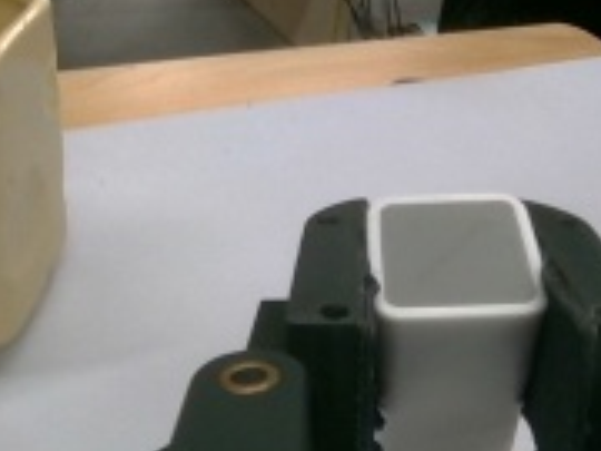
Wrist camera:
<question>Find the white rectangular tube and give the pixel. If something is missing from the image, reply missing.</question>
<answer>(x=449, y=372)</answer>
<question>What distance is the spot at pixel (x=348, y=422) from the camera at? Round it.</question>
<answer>3 inches</answer>
